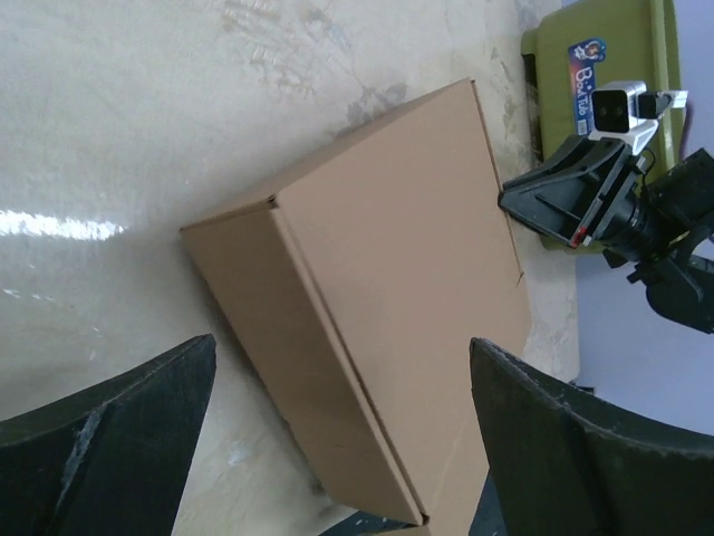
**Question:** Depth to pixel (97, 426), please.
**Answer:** Looks like 8.1 centimetres.

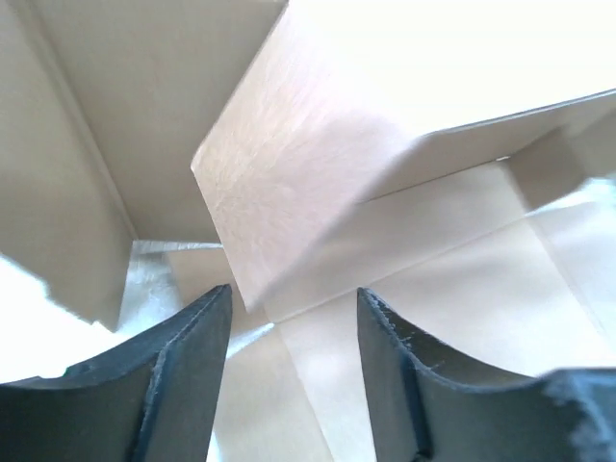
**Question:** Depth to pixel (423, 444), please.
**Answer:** Looks like 6.4 centimetres.

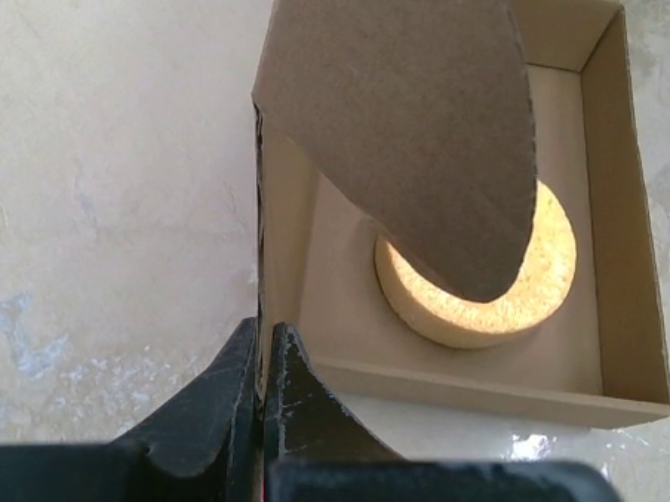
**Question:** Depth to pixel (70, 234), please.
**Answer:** Looks like 35.5 centimetres.

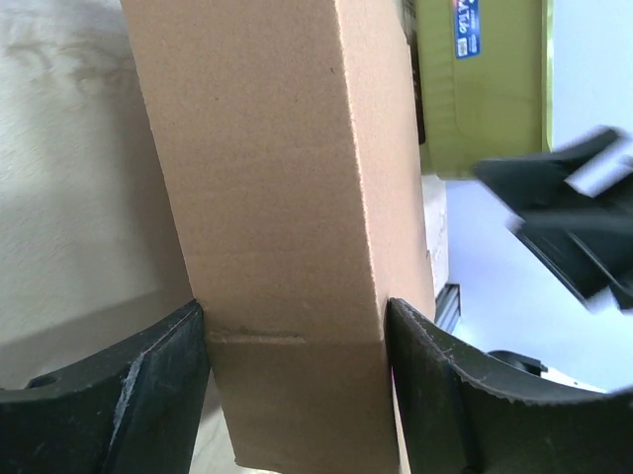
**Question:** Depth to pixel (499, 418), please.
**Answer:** Looks like 5.4 centimetres.

